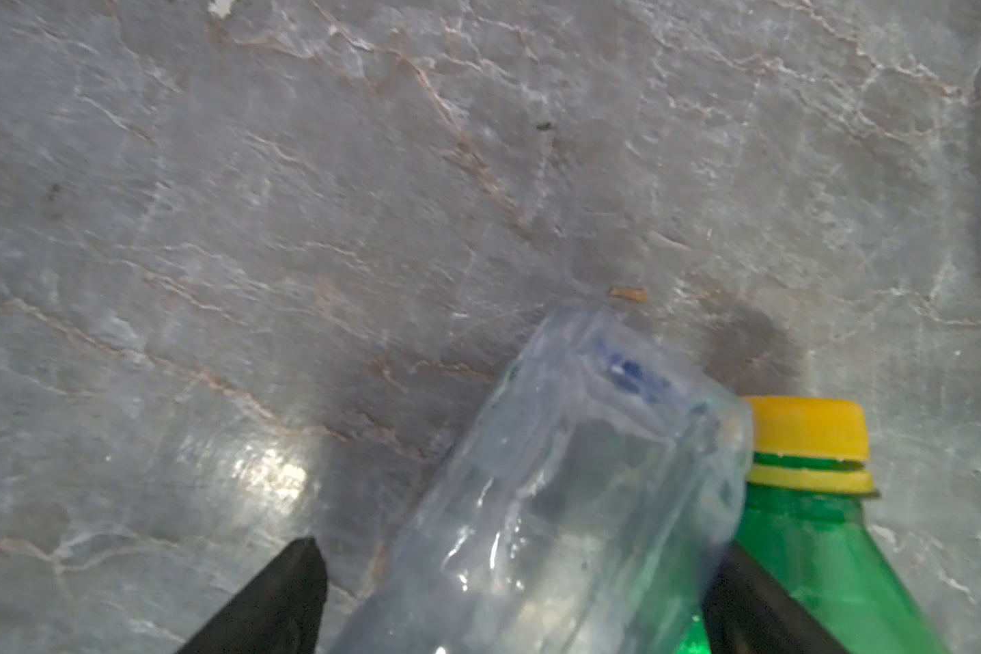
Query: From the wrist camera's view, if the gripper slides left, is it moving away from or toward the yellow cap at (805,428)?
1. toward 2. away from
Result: 2
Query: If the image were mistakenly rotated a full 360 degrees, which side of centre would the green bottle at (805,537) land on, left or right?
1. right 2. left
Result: 1
